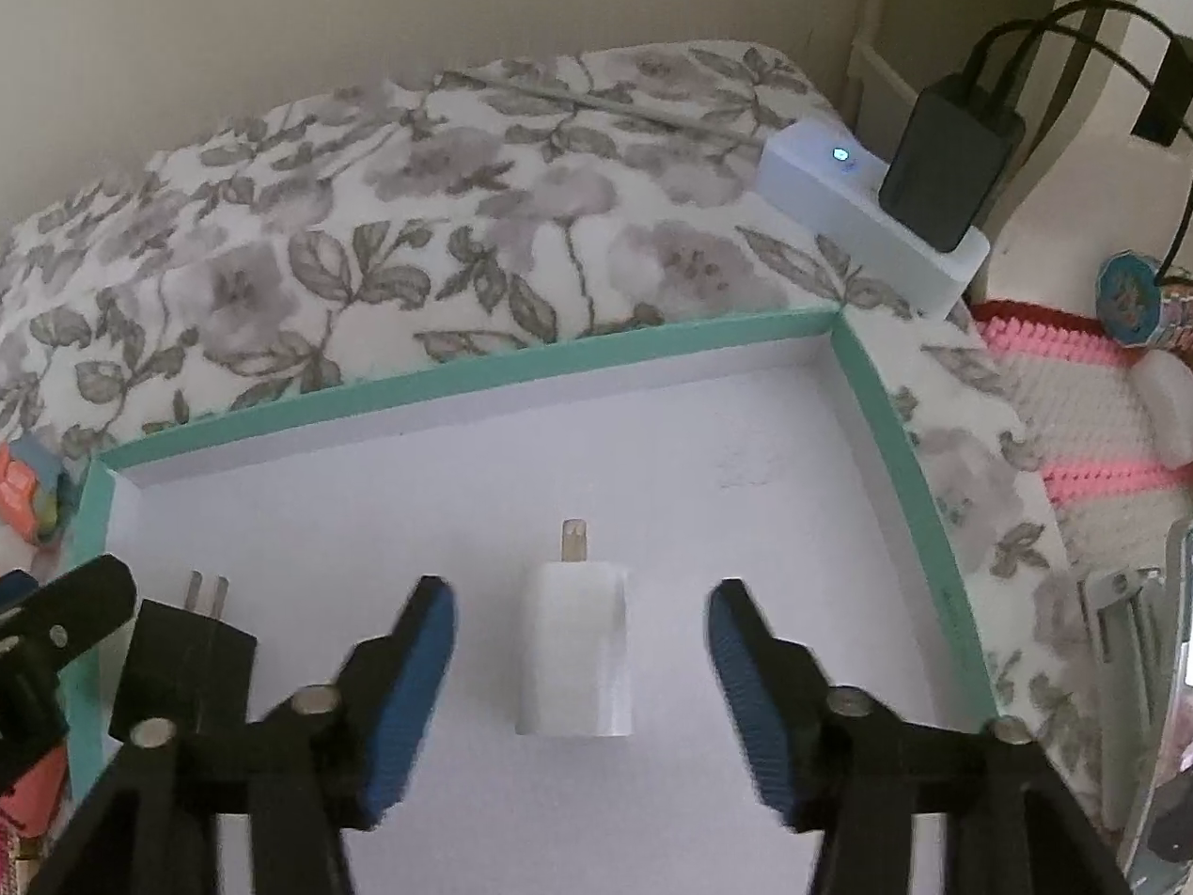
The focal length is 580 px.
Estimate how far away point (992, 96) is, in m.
0.147
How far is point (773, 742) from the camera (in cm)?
7.2
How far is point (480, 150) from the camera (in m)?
0.281
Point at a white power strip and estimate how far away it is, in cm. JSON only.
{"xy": [866, 197], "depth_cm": 21.8}
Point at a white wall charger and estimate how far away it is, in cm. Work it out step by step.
Position in the image: (576, 649)
Edge pixels: (523, 628), (627, 628)
Size in the image = 627 − 523 = 104 px
True size ≈ 2.4 cm
Depth = focal length × true size / size in the image = 580 × 2.4 / 104 = 13.4 cm
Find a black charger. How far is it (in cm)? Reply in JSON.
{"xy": [184, 658], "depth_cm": 13.7}
